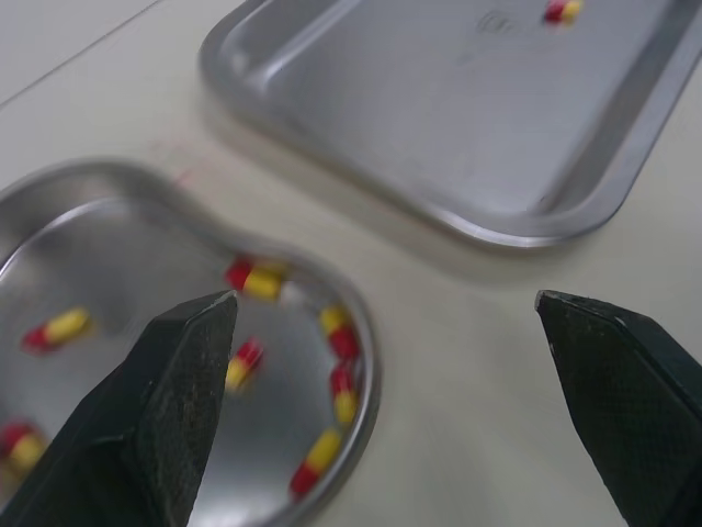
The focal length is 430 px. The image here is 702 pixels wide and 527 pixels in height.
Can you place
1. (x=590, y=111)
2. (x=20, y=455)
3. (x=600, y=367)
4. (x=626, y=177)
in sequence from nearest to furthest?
(x=600, y=367)
(x=20, y=455)
(x=626, y=177)
(x=590, y=111)

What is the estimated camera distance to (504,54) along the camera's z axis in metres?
0.247

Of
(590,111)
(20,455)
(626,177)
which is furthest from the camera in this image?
(590,111)

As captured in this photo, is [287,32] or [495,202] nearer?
[495,202]

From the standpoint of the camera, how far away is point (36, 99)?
9.72 inches

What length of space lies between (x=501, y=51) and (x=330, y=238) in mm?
161

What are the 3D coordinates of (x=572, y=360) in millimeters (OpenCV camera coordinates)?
(44, 19, 86)

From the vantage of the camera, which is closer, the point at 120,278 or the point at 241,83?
the point at 120,278

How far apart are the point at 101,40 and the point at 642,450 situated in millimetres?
338

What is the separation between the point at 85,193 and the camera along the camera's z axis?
0.620 ft

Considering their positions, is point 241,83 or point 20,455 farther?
point 241,83

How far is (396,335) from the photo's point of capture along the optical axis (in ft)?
0.523

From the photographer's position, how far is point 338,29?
0.873 ft

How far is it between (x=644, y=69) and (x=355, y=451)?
0.231m

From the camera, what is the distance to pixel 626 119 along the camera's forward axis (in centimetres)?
19.8

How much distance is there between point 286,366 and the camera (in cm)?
15.4

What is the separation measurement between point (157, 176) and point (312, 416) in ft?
0.458

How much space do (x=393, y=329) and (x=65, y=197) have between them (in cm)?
15.3

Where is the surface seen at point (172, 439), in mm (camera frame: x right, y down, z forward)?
(-27, 26, 63)

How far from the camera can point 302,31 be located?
0.262m

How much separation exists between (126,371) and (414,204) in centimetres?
14.0

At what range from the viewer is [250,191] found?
0.199 metres

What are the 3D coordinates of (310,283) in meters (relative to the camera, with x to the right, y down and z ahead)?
(-0.016, 0.008, 0.170)
